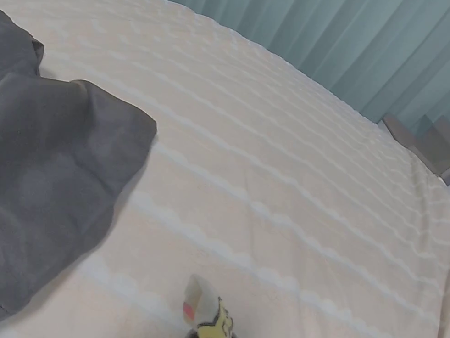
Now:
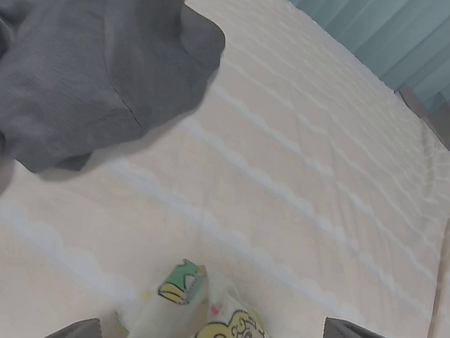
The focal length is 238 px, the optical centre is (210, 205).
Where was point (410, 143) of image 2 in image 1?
[399, 187]
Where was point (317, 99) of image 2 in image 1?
[282, 171]
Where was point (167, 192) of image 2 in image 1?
out of view
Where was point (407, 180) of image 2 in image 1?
[398, 241]
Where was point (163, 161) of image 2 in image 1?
[55, 328]
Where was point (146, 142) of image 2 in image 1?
[36, 302]
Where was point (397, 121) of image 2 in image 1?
[384, 163]
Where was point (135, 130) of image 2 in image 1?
[4, 313]
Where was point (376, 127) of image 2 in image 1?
[359, 183]
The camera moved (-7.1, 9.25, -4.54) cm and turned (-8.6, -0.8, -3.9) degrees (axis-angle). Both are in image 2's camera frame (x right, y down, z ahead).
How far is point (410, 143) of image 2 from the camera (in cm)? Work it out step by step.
Match in image 1: (399, 187)
Lens distortion: too large to triangulate
Depth by eye ≈ 58.2 cm
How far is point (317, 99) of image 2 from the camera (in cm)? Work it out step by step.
Match in image 1: (282, 171)
Lens distortion: too large to triangulate
Depth by eye ≈ 37.6 cm
